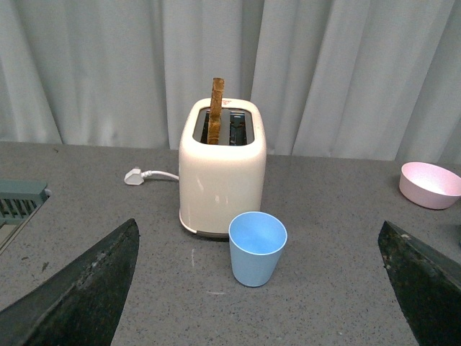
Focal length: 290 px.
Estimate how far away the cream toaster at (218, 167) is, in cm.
41.1
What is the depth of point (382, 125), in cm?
65.9
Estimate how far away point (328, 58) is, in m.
0.57
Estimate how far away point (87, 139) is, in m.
0.72
